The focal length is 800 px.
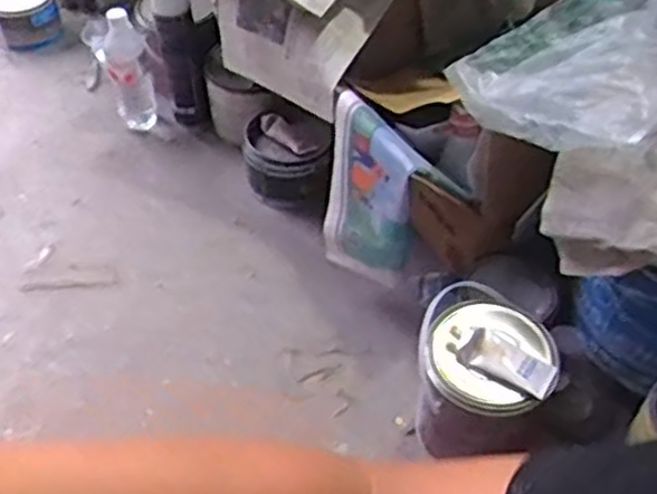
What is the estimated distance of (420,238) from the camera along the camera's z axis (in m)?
1.251

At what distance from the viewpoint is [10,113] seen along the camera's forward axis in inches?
58.49

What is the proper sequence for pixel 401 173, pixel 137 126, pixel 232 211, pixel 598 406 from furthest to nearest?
pixel 137 126, pixel 232 211, pixel 598 406, pixel 401 173

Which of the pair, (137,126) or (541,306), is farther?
(137,126)

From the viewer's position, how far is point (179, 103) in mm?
1420

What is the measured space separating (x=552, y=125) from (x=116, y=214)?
0.754 meters

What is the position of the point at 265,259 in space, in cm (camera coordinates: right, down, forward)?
(-9.7, 2.0, 123.6)

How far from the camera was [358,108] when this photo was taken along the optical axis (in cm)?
103.6

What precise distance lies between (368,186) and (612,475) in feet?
2.551

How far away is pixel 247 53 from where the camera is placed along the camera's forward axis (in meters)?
1.202

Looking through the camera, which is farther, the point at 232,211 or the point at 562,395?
the point at 232,211

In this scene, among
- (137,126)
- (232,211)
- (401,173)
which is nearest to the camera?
(401,173)

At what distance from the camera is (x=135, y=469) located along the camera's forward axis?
9.99 inches

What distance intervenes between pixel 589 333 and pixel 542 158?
0.267 metres

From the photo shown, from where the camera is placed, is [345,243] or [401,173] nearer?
[401,173]

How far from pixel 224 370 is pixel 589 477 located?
2.922ft

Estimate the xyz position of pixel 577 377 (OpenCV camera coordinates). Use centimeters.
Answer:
(33.0, 17.3, 106.2)

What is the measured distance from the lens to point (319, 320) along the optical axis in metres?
1.160

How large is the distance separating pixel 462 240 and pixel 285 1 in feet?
1.396

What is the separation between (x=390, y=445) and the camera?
3.492 ft

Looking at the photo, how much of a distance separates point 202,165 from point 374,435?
575 millimetres

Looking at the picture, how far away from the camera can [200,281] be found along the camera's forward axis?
1224mm

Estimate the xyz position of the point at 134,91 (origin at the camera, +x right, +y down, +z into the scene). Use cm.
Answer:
(-35.1, -28.2, 145.3)
